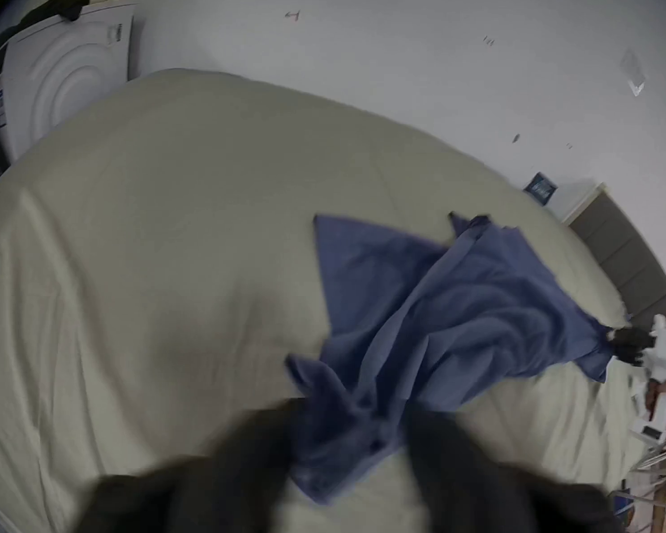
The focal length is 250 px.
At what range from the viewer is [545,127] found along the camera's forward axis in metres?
0.73

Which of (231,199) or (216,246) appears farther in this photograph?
(231,199)

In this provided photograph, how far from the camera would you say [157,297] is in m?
0.18

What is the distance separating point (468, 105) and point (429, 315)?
3.125 ft

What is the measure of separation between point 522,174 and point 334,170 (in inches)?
42.06

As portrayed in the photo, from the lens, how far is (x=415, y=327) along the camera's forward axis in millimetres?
222

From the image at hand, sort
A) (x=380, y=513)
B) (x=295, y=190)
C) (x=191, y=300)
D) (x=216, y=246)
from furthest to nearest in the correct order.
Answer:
1. (x=295, y=190)
2. (x=216, y=246)
3. (x=191, y=300)
4. (x=380, y=513)

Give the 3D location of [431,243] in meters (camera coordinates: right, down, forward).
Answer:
(0.127, -0.031, 0.311)

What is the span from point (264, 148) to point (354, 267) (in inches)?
9.87

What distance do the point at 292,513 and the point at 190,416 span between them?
0.316ft

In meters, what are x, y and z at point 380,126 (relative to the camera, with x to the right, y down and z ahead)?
(0.125, -0.398, 0.643)

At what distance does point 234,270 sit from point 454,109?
0.99 metres

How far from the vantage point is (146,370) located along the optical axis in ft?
0.47

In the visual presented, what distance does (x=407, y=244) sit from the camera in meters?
0.29

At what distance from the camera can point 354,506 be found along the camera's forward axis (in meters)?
0.12

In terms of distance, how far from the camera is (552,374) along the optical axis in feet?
0.85

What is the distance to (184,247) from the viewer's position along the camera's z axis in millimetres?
218

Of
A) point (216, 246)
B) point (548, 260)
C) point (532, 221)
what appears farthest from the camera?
point (532, 221)

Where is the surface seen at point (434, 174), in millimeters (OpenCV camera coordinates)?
(224, -215, 523)

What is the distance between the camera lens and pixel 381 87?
76.5 cm

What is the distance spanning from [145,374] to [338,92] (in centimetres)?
97.2

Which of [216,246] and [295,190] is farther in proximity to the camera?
[295,190]
